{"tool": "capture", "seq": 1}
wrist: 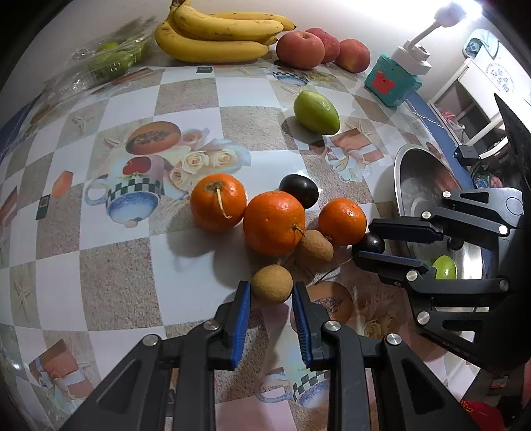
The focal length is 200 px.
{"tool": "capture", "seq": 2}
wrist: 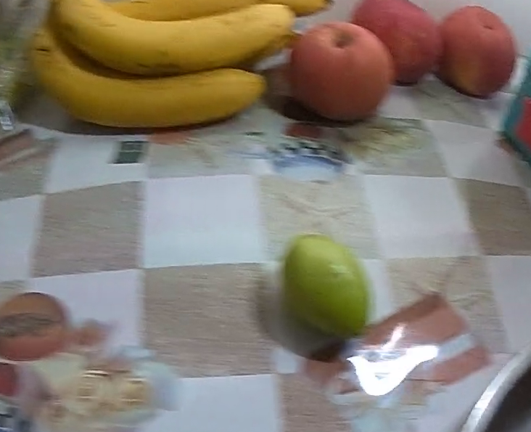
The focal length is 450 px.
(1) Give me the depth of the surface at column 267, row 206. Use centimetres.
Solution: 26.3 centimetres
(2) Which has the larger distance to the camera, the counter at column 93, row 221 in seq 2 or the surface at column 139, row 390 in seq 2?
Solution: the counter at column 93, row 221 in seq 2
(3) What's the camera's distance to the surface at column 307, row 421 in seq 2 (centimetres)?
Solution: 19.1 centimetres
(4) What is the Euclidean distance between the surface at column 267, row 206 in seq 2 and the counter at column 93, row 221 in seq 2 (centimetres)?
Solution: 10.3 centimetres
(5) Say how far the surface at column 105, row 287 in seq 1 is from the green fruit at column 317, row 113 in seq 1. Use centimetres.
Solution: 22.8 centimetres
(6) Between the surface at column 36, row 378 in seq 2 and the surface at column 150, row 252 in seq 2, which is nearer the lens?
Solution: the surface at column 36, row 378 in seq 2
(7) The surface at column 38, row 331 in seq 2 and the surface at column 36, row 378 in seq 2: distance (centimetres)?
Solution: 2.6 centimetres
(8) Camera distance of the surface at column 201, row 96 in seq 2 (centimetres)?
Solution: 28.7 centimetres
